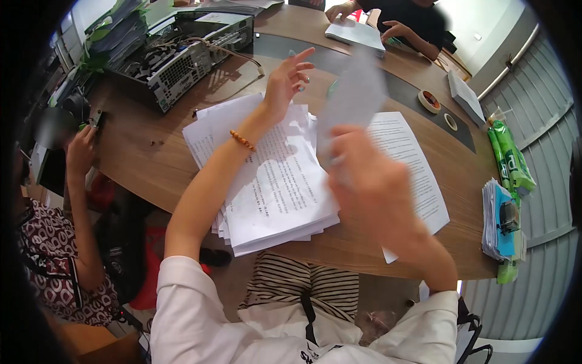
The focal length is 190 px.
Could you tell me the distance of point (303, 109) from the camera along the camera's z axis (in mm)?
324

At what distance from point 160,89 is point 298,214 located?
343mm

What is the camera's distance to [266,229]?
9.01 inches

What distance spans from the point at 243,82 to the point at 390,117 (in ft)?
1.149

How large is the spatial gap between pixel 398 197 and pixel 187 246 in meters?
0.231

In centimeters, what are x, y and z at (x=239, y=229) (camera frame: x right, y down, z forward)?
(-7.7, 5.8, 22.8)

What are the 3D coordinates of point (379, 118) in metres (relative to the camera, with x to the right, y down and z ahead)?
(0.186, -0.152, 0.383)

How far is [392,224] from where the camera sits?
0.437 ft

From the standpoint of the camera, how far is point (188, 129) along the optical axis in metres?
0.242

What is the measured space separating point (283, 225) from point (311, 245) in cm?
7.2

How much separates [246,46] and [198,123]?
323 millimetres

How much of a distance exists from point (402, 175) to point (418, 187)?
0.873 feet

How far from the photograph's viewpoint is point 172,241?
19.0 centimetres

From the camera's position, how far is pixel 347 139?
14.4cm

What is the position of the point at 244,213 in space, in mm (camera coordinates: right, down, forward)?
(-73, 40, 244)

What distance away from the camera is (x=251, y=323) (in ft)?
1.142

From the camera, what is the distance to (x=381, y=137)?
1.186 ft

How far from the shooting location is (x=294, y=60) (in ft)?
0.771
